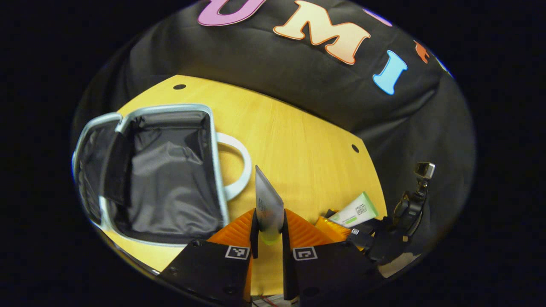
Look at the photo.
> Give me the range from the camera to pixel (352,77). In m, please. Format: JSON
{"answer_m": 0.39}
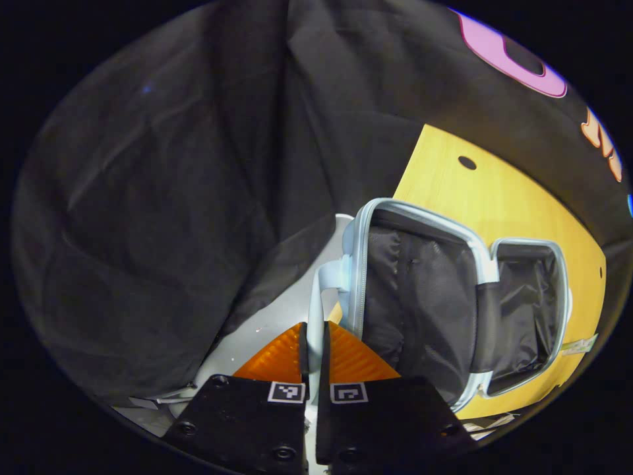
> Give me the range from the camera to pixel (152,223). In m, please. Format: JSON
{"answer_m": 0.27}
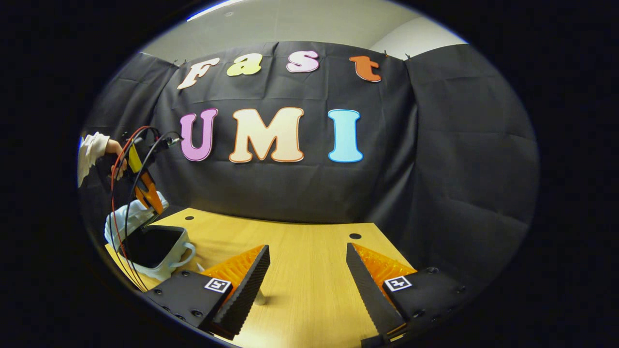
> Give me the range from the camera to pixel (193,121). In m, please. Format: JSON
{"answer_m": 0.71}
